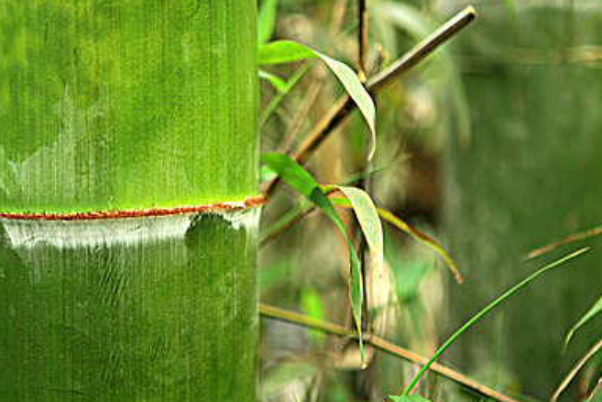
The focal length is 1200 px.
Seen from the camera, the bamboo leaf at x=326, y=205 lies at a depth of 45.0cm.
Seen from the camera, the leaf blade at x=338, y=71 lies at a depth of 43.2cm.
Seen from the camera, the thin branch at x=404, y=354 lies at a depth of 53.8cm.
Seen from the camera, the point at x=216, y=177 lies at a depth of 42.9cm.
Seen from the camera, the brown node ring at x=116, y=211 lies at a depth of 41.4cm.
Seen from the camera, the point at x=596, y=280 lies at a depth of 66.3cm.
